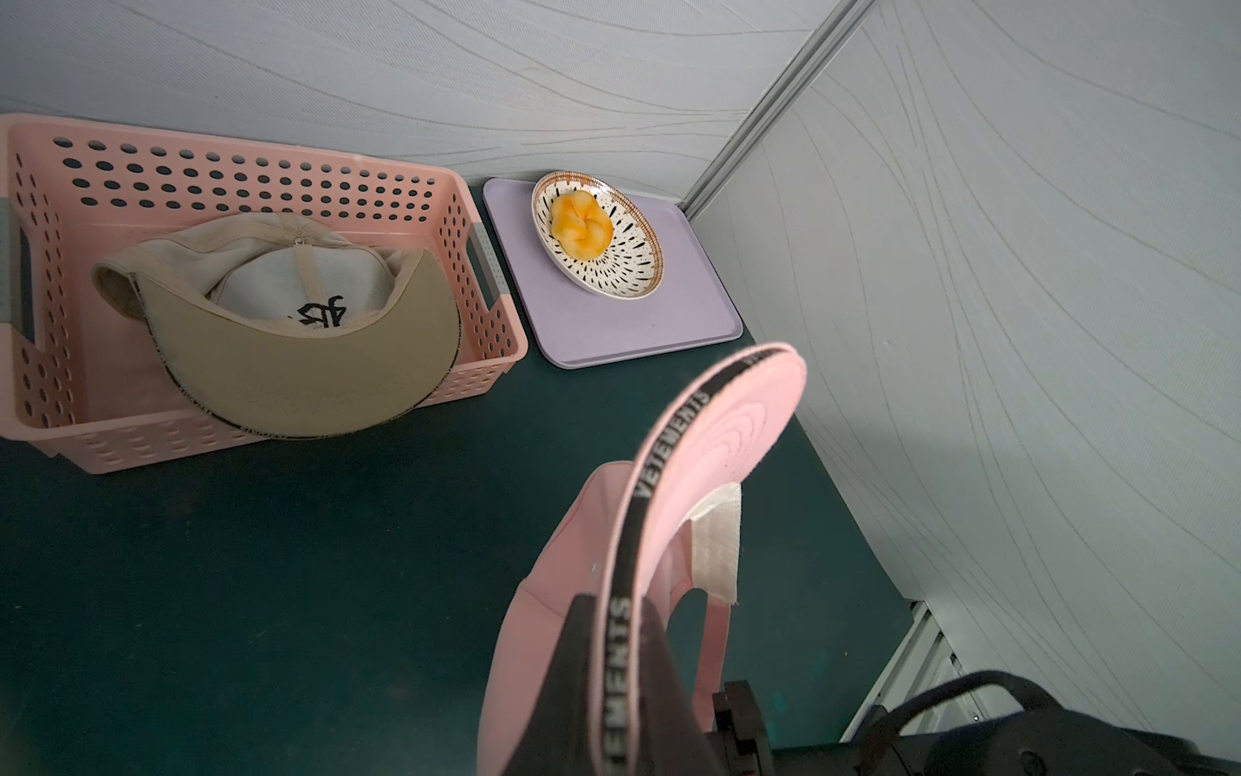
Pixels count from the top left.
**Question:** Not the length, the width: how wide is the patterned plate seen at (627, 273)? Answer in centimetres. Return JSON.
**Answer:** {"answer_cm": 20.3}

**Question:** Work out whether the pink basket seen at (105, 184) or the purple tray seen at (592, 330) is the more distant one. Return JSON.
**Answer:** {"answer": "purple tray"}

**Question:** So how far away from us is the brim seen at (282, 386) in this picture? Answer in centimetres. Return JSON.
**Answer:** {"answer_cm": 26.6}

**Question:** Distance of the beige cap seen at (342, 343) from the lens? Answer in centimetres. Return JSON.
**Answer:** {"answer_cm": 30.5}

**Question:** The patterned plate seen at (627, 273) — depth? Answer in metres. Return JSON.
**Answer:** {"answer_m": 0.618}

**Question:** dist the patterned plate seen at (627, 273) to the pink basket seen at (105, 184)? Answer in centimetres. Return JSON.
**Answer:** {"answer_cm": 49.2}

